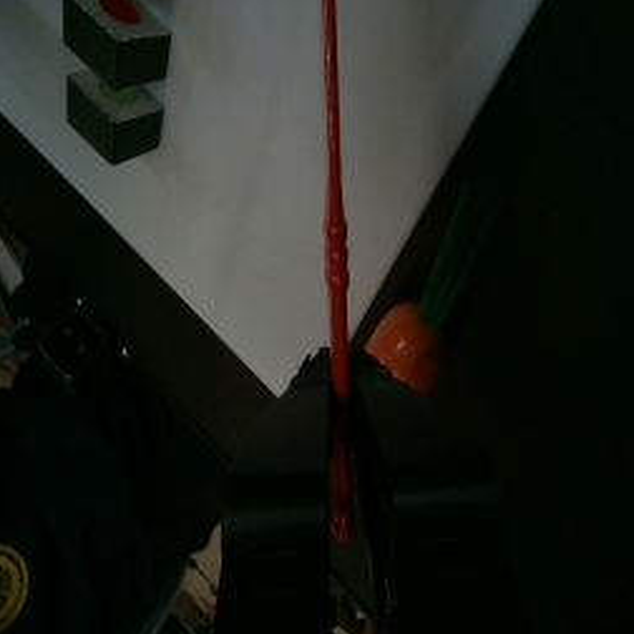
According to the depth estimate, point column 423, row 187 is 7.4 in from the camera.
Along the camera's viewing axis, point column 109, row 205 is 12.0 in out.
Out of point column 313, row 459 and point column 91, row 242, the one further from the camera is point column 91, row 242.
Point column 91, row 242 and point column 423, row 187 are 11.2 in apart.
